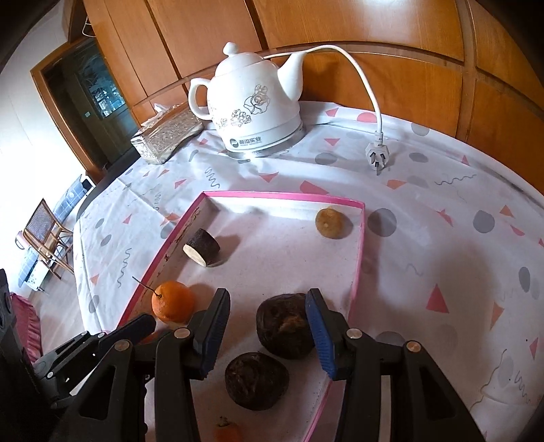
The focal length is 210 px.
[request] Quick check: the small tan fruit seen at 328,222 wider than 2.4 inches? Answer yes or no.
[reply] No
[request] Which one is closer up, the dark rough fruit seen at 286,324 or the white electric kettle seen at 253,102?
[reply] The dark rough fruit
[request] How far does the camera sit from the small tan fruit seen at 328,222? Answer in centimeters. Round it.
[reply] 17 centimeters
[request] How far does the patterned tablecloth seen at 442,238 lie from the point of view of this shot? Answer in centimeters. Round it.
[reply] 15 centimeters
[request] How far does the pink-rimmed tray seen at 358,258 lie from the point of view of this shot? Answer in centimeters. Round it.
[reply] 14 centimeters
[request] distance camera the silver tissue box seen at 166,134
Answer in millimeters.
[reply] 420 millimeters
